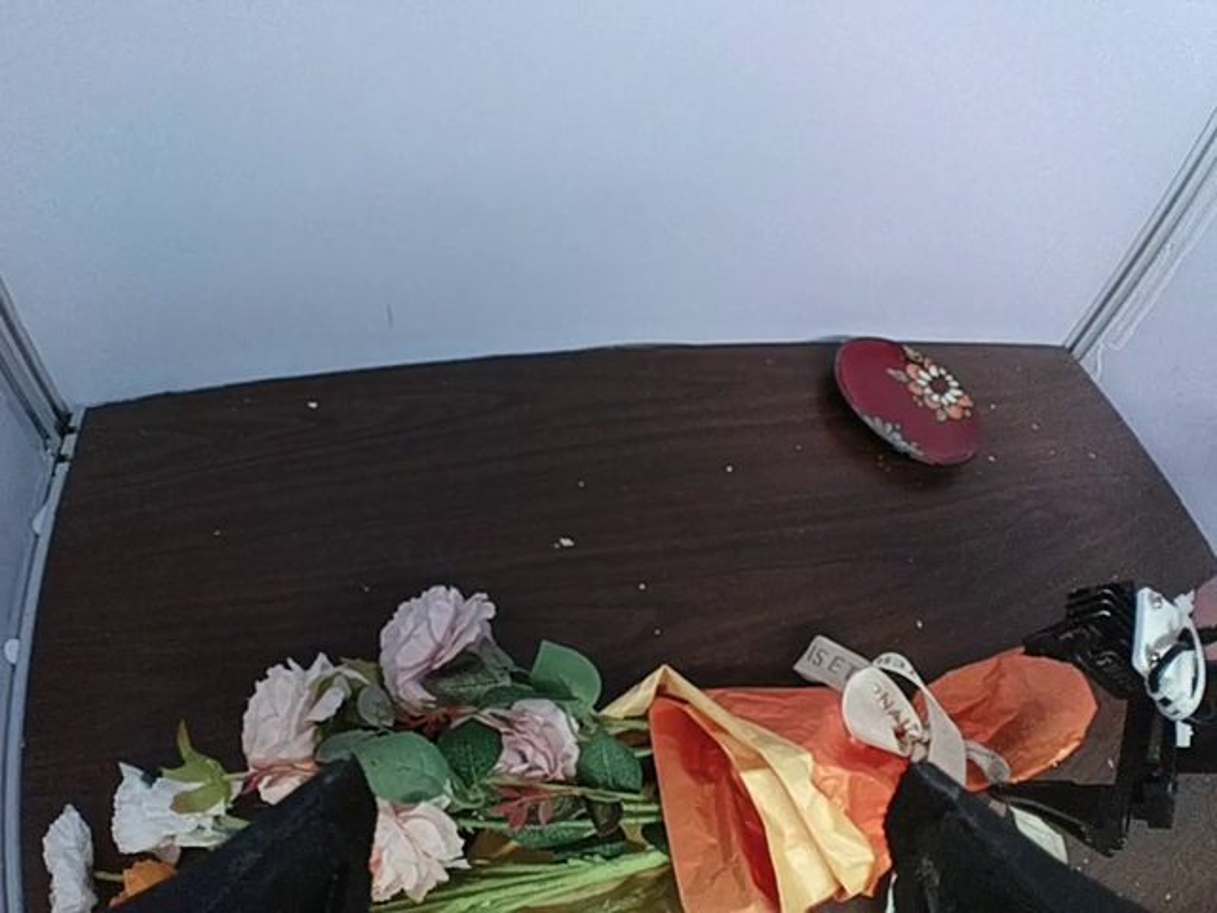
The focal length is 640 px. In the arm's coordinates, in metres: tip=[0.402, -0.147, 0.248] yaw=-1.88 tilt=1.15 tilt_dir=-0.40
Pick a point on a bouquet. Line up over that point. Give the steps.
Bouquet: pixel (518, 797)
Going straight down, the gripper lands at: (545, 883)
Error right in the picture ≈ -0.015 m
Error up in the picture ≈ 0.036 m
Picture right, in the arm's axes = (cos(yaw), sin(yaw)) = (cos(-1.88), sin(-1.88)) = (-0.304, -0.953)
Picture up, in the arm's axes = (-sin(yaw), cos(yaw)) = (0.953, -0.304)
Move = error right · picture right + error up · picture up = -0.015 · (-0.304, -0.953) + 0.036 · (0.953, -0.304) = (0.039, 0.003) m
Goal = tip + move = (0.402, -0.147) + (0.039, 0.003) = (0.441, -0.144) m
Length of the move = √(0.039² + 0.003²) = 0.039 m
Already lined up (within 0.02 m)? 0.039 ≥ 0.02, so no
